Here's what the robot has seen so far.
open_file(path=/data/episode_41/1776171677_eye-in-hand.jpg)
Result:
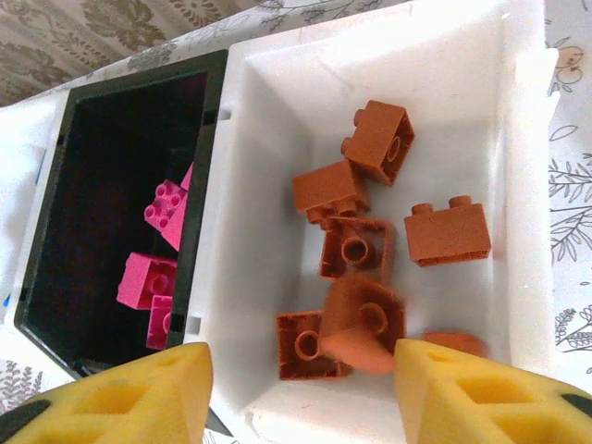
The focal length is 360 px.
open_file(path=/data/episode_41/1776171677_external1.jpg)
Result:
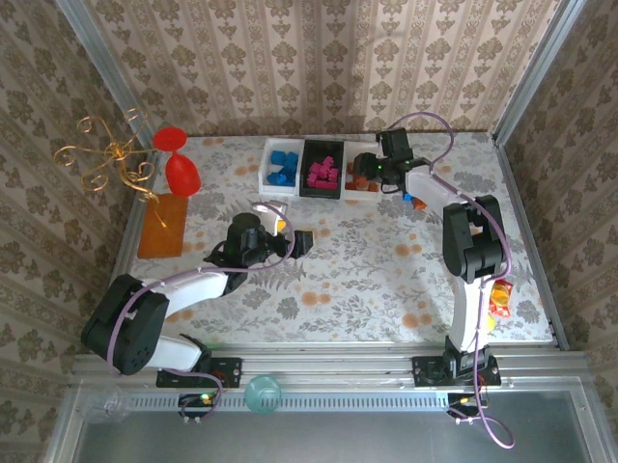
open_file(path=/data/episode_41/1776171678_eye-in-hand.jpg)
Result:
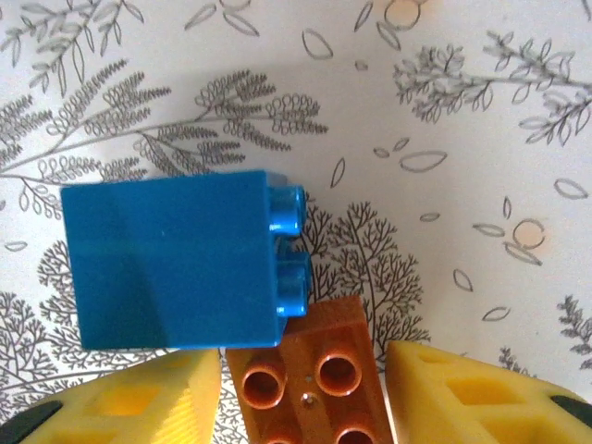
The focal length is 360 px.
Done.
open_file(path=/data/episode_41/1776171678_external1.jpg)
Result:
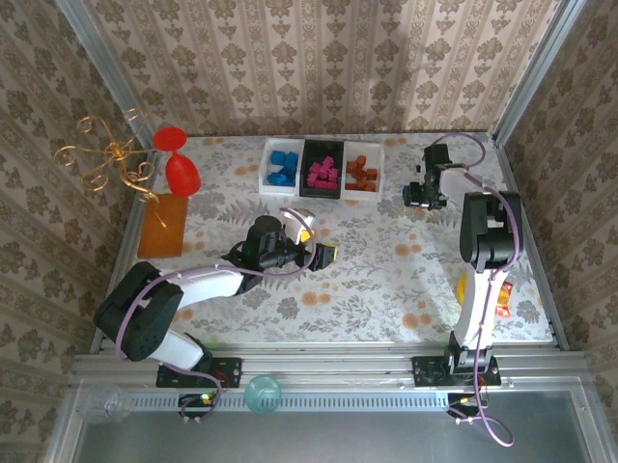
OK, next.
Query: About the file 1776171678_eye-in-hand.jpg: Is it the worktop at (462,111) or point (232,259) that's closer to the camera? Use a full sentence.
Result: Comparing the worktop at (462,111) with point (232,259), the nearer to the camera is point (232,259).
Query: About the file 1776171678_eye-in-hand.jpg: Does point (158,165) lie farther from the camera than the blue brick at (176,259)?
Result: yep
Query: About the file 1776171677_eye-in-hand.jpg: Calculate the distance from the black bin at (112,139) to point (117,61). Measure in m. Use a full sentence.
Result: The Euclidean distance from the black bin at (112,139) to point (117,61) measures 0.19 m.
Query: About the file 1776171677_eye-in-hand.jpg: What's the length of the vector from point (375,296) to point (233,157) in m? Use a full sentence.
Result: In the real scene, point (375,296) and point (233,157) are separated by 0.08 m, point to point.
